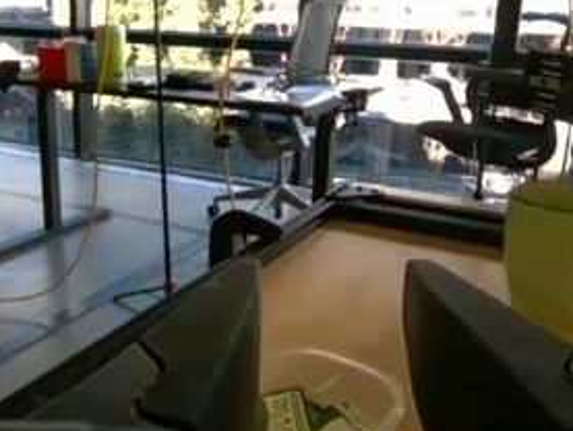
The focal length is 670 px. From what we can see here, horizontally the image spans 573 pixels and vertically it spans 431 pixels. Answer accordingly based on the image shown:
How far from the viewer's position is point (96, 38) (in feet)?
7.48

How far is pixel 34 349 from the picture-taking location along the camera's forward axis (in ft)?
6.75

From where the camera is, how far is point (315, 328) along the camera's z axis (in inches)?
21.96

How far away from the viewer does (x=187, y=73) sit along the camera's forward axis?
2.42 m

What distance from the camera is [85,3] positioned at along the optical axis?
12.470 feet

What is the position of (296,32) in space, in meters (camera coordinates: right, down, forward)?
(0.045, -0.849, 3.059)

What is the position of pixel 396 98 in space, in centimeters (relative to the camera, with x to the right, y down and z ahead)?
(53.4, -57.8, 329.7)

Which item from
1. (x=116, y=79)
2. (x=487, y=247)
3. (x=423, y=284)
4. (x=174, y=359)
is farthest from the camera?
(x=116, y=79)

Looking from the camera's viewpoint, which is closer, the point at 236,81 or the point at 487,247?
the point at 487,247

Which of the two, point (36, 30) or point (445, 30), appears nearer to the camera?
point (445, 30)

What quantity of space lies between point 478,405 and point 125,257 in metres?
2.79

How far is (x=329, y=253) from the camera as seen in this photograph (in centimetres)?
71.7

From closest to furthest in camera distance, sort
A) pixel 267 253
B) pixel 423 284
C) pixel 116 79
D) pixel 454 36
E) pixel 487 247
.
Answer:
1. pixel 423 284
2. pixel 267 253
3. pixel 487 247
4. pixel 116 79
5. pixel 454 36

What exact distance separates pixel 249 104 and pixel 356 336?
161.4 centimetres

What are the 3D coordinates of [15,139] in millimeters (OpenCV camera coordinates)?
(-1741, -485, 4182)

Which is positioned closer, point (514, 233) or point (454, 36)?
point (514, 233)

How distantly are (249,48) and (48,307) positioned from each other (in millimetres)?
1824

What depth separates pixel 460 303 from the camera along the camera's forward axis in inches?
3.50

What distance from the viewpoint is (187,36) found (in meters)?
3.63

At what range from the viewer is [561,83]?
59.5 centimetres

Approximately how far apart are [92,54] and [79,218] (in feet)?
3.34

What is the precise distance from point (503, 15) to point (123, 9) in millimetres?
2912

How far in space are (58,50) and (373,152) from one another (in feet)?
5.55
